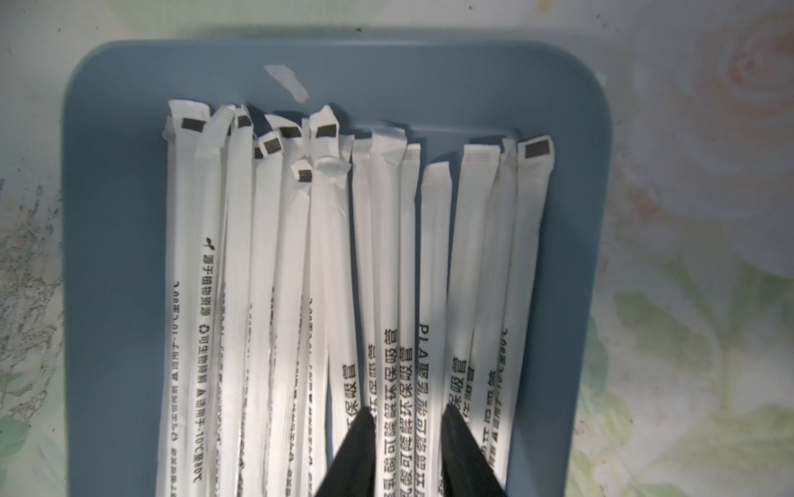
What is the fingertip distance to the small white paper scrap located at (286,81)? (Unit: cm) 12.0
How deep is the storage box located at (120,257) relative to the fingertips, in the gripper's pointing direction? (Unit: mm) 44
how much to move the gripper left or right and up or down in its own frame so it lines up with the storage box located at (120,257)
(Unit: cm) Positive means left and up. 12.2, 3.3
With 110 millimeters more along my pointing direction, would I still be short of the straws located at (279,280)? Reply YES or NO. NO.
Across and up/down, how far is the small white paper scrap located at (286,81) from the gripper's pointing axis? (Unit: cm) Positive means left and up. 4.3, 9.5
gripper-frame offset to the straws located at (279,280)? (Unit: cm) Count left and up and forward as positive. 5.4, 2.2, 4.5
